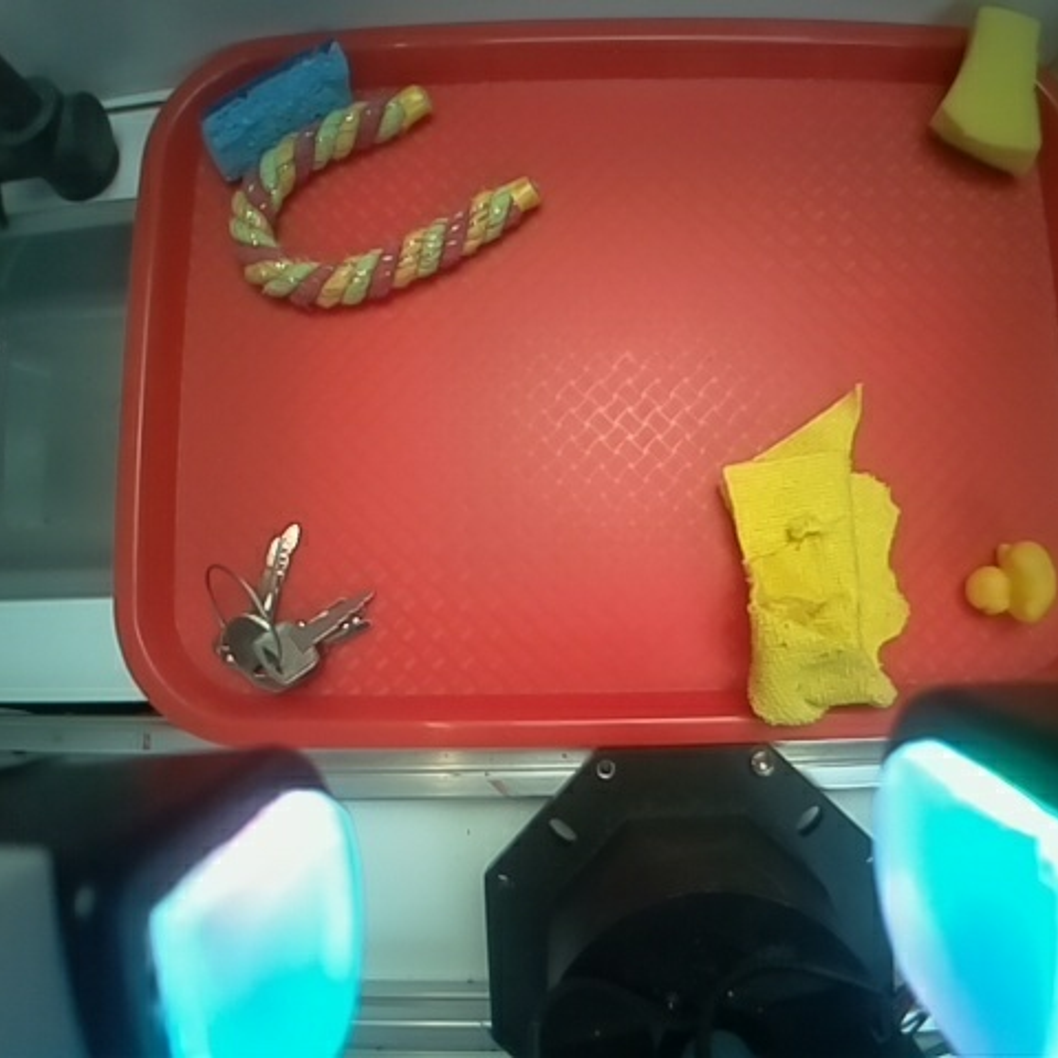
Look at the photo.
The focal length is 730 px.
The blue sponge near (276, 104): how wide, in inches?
~1.0in

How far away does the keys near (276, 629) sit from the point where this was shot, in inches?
~11.2in

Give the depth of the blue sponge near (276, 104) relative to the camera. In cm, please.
~29.3cm

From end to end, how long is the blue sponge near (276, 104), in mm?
~71mm

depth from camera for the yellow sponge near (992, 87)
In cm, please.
~29.2cm

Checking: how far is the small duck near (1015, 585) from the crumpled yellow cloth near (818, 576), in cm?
~8.3cm

